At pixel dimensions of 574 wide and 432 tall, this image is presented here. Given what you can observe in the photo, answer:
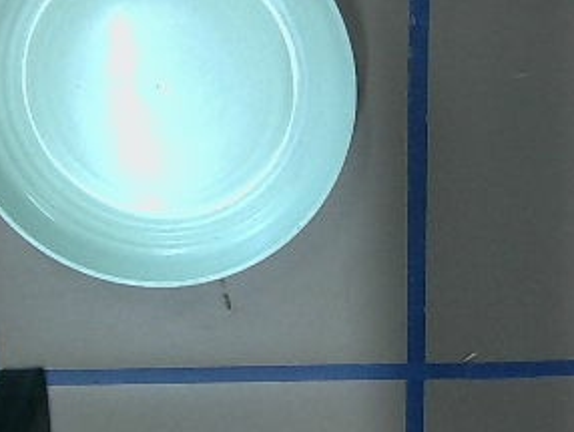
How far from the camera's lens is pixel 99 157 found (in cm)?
47.6

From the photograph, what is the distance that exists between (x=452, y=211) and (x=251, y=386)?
0.488ft

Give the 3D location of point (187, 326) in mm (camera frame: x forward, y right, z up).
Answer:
(518, -55, -60)

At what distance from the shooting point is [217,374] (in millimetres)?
528

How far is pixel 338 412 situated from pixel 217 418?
0.068 metres

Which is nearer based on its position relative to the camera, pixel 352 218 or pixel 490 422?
pixel 352 218

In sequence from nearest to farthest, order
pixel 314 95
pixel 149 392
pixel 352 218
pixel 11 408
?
1. pixel 11 408
2. pixel 314 95
3. pixel 352 218
4. pixel 149 392

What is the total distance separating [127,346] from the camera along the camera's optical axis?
523 mm

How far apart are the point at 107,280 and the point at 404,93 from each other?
177mm

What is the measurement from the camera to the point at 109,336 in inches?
20.52

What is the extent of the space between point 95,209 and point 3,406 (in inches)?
14.19

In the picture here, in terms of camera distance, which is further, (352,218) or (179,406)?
(179,406)

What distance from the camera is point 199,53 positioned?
458 mm

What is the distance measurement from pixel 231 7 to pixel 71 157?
11.3 cm

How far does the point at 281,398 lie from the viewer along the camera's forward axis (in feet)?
1.747

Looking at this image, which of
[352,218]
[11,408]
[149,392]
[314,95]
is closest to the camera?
[11,408]

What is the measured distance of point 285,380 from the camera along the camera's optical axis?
529 millimetres

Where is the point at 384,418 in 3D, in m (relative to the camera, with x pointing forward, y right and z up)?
(0.536, 0.054, -0.113)

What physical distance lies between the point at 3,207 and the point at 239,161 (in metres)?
0.120

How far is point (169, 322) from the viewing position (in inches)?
20.37

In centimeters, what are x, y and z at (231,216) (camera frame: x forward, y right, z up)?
(48.2, -2.8, 0.0)

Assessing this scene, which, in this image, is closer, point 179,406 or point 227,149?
point 227,149

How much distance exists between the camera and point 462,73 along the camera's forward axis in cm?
46.6
